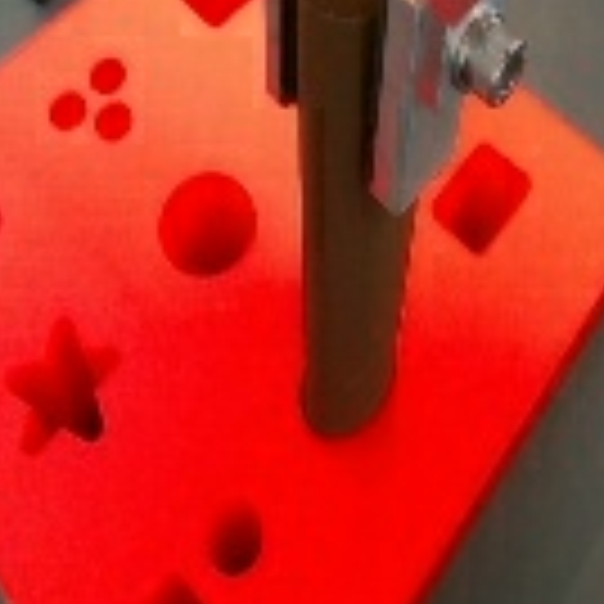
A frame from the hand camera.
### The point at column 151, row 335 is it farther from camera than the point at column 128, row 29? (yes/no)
no

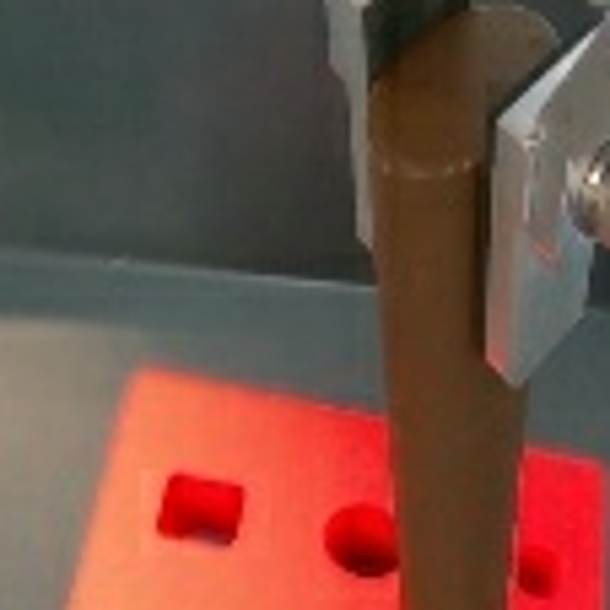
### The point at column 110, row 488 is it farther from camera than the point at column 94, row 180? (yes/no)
no

